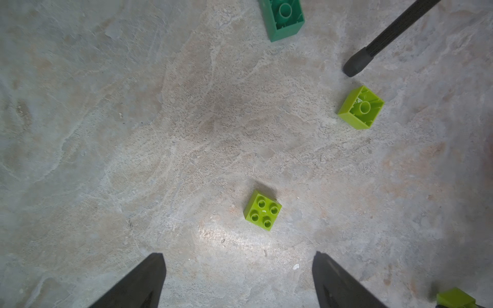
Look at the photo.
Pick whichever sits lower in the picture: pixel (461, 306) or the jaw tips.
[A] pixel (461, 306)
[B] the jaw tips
[A]
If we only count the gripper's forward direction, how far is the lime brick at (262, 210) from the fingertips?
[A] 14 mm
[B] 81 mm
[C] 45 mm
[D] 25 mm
[B]
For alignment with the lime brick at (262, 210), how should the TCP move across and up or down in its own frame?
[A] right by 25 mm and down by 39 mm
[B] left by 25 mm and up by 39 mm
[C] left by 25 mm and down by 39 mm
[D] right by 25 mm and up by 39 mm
[A]
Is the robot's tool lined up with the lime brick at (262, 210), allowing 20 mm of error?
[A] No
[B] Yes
[A]
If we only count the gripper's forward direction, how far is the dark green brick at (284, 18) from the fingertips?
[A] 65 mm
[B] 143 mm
[B]
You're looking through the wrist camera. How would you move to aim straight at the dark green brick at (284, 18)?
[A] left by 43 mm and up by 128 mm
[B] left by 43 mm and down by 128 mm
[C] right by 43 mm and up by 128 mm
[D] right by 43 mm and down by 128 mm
[C]
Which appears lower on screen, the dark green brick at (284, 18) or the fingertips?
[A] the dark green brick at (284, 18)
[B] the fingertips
[B]
